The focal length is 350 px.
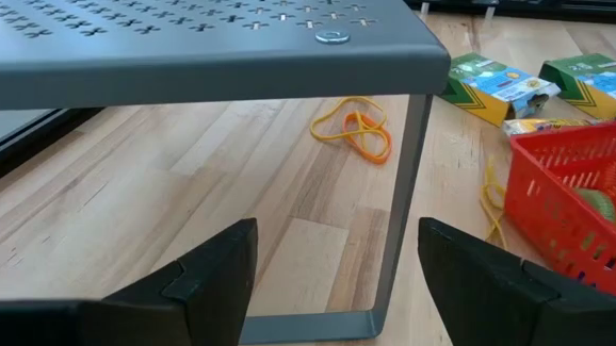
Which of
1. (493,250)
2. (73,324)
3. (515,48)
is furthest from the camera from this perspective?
(515,48)

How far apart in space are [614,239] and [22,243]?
36.2 centimetres

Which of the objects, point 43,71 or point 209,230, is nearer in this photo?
point 43,71

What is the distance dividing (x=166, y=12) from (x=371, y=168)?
0.21 metres

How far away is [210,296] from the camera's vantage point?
0.07 meters

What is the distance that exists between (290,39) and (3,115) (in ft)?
1.27

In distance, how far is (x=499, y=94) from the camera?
1.077 feet

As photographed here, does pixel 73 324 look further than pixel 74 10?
No

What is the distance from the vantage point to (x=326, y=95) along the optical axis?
3.58 inches

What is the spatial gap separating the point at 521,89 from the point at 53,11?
36.5 centimetres

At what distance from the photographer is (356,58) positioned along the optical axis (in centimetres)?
8.6

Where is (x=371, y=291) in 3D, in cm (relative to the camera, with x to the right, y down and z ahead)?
(3.8, 7.0, 20.4)

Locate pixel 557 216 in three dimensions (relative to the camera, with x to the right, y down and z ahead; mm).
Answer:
(148, 26, 202)

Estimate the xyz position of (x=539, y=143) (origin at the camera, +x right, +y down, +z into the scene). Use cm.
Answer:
(15.8, -2.0, 23.2)

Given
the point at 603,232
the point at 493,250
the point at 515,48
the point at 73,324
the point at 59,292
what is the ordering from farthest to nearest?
the point at 515,48 > the point at 59,292 > the point at 603,232 > the point at 493,250 > the point at 73,324

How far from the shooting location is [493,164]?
11.39 inches

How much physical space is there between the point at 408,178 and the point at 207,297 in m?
0.08

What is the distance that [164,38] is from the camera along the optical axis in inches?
3.79

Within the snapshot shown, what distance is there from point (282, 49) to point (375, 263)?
166 millimetres

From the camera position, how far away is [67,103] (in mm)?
90

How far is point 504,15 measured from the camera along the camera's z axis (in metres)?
0.59

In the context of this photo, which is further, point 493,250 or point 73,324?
point 493,250

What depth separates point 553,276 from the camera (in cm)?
6.7
